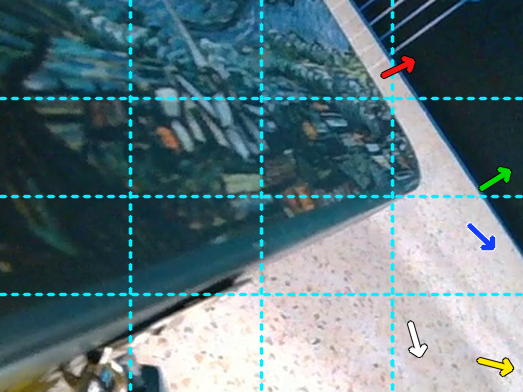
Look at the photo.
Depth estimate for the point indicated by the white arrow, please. about 0.26 metres
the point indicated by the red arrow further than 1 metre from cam nope
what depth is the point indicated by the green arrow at about 0.59 metres
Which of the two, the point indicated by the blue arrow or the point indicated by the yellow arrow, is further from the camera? the point indicated by the blue arrow
